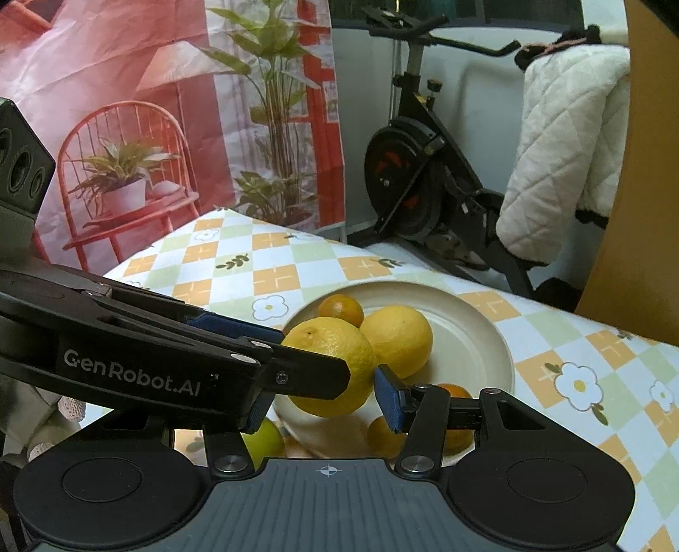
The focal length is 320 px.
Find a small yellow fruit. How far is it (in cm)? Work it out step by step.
Location: (399, 334)
Endpoints: (384, 307), (418, 370)
Span in pixels = √((418 - 384)² + (370 - 307)²) = 72 px
Physical span ≈ 5.3 cm
Depth = focal length · physical span / span in pixels = 320 · 5.3 / 72 = 23.6 cm
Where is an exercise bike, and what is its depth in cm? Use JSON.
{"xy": [425, 190], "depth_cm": 106.1}
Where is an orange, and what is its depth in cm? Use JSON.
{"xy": [338, 305], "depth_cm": 26.7}
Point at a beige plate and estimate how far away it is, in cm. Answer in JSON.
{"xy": [470, 355], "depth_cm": 25.0}
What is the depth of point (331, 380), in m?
0.124
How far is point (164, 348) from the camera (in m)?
0.069
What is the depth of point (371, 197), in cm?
137.4
